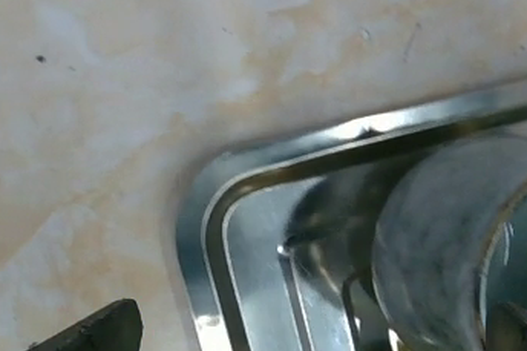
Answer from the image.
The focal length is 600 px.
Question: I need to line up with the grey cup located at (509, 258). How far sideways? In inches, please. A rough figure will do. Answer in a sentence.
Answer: The arm's lateral step to align the jaws with the grey cup located at (509, 258) is 3 inches right.

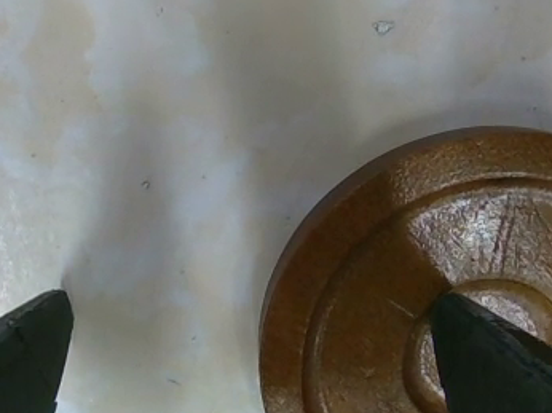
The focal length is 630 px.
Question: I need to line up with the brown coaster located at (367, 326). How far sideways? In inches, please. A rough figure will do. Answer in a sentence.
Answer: The arm's lateral step to align the jaws with the brown coaster located at (367, 326) is 1 inch right.

